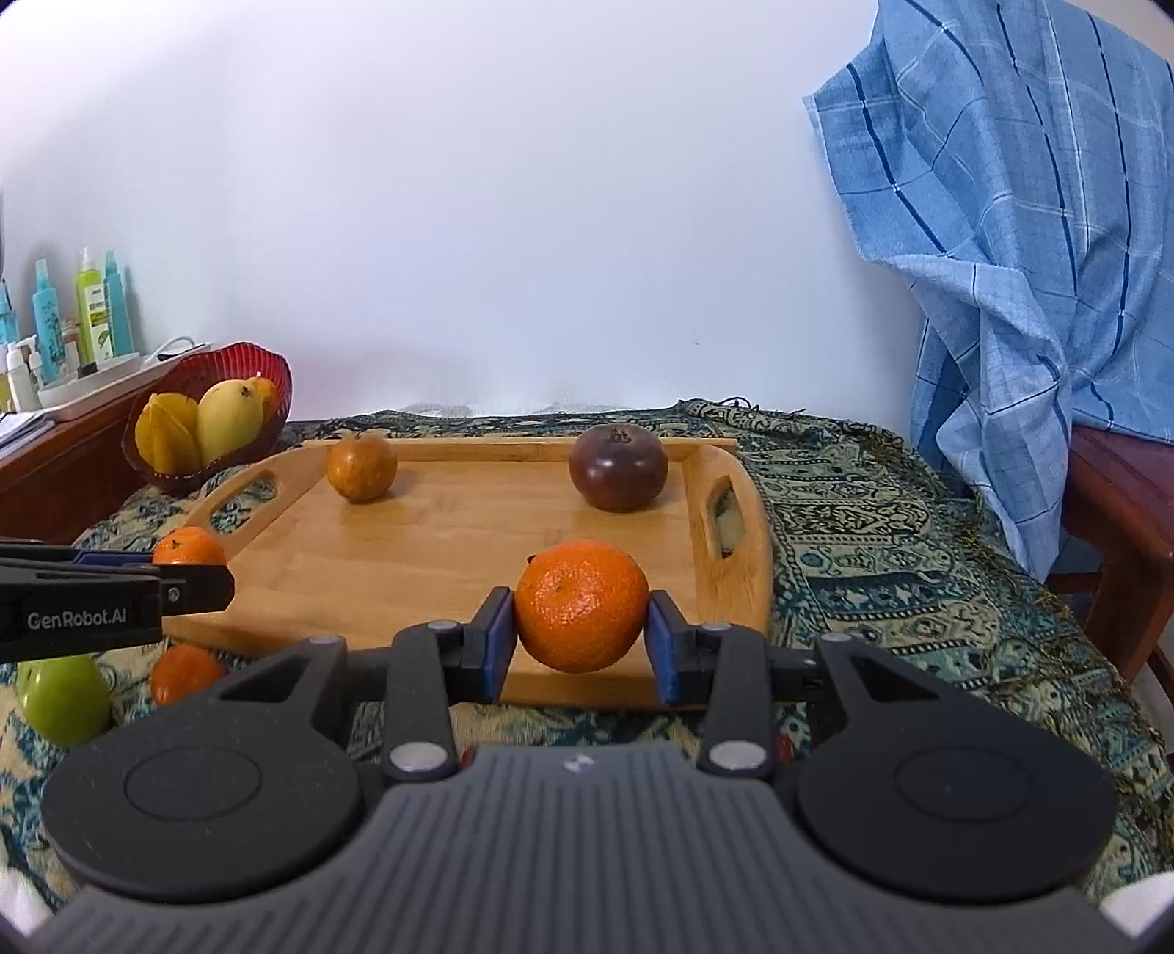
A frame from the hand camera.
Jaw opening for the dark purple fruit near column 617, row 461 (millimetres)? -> 63 mm
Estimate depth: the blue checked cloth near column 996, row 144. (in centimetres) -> 34.8 cm
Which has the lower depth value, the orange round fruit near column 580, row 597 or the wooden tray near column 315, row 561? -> The orange round fruit
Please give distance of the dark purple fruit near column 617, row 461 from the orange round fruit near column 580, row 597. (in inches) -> 8.5 in
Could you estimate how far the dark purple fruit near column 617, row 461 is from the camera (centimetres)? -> 33.9 cm
